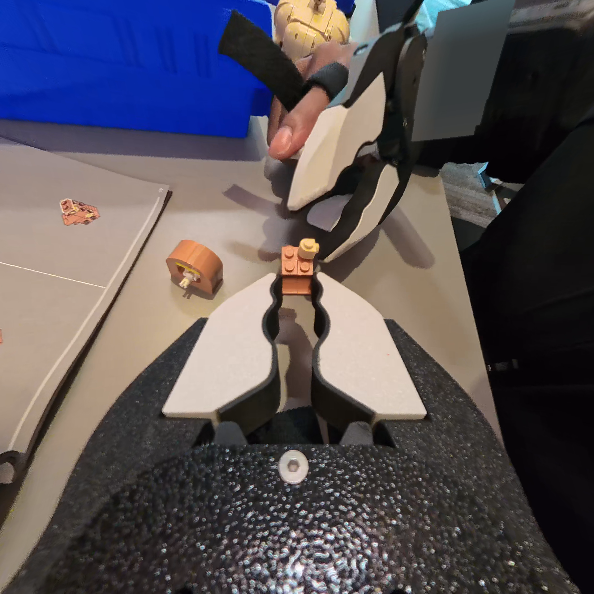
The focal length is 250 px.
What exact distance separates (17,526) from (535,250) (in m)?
0.389

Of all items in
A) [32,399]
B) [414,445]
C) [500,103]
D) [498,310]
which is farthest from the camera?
[498,310]

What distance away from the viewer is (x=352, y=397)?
2.60 inches

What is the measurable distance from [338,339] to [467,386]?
185 mm

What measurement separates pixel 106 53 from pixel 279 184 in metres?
0.145

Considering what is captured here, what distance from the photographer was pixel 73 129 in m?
0.204

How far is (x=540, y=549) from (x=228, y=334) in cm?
8.4

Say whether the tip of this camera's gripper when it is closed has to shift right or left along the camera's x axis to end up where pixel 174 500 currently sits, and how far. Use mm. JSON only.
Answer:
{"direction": "left", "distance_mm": 21}

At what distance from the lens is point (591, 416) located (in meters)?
0.171

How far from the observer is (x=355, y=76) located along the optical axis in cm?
12.7

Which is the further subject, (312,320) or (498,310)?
(498,310)

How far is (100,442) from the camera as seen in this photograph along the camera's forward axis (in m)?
0.056

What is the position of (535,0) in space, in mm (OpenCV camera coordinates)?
(126, -157, 132)

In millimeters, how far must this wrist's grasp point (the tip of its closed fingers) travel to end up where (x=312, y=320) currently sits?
59

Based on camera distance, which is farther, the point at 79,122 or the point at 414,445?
the point at 79,122

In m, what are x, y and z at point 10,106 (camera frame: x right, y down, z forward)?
(-0.210, -0.139, 0.183)

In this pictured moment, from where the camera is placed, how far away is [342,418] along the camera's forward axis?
69mm

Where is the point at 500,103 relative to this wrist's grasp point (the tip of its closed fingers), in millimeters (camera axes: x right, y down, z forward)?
(126, -109, 11)

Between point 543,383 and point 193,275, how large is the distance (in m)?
0.281

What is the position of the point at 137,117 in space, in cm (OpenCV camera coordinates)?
(-13.4, -15.1, 21.0)

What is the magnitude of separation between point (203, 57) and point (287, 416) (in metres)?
0.260

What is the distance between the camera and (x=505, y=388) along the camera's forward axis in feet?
0.731

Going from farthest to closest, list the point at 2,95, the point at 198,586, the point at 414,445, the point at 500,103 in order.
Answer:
the point at 2,95 > the point at 500,103 > the point at 414,445 > the point at 198,586

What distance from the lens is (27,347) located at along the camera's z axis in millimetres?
131

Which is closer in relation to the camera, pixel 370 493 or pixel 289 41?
pixel 370 493

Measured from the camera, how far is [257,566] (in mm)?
38

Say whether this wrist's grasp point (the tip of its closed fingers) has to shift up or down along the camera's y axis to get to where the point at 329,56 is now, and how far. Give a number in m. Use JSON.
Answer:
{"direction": "up", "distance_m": 0.149}
